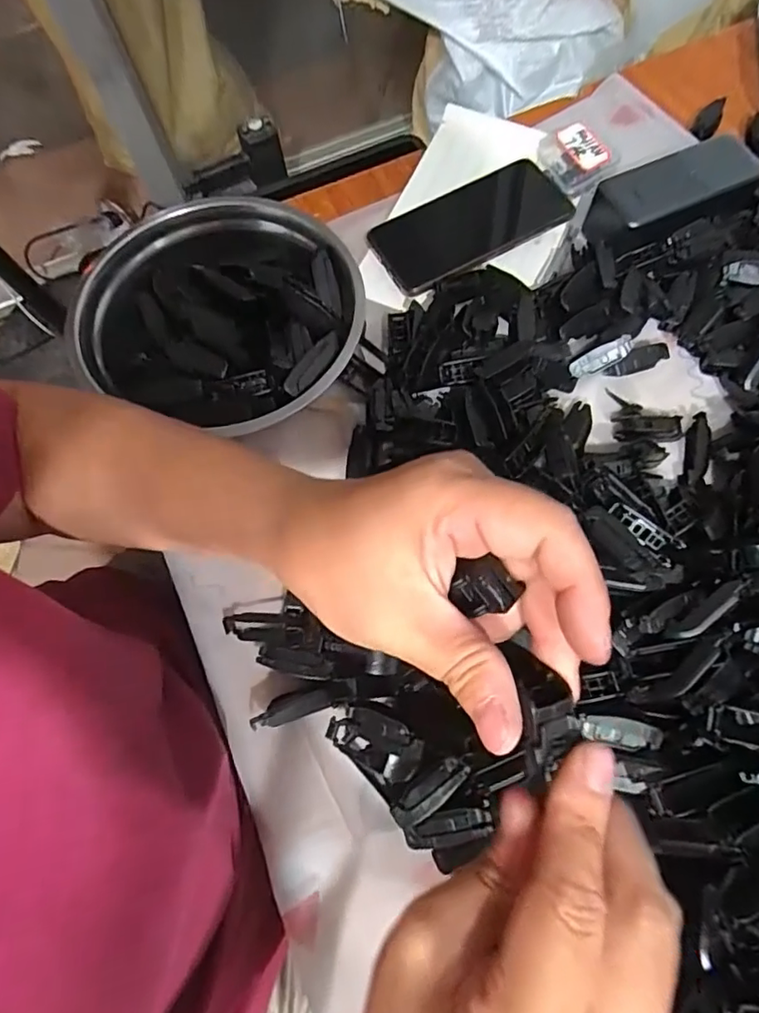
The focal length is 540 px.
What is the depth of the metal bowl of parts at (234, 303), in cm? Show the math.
Endpoints: (67, 323), (366, 323)
Actual span ~ 22.5 cm
Apparent span = 366 - 67 = 299 px
Distance from the camera = focal length * actual span / apparent span = 540 * 22.5 / 299 = 40.6 cm
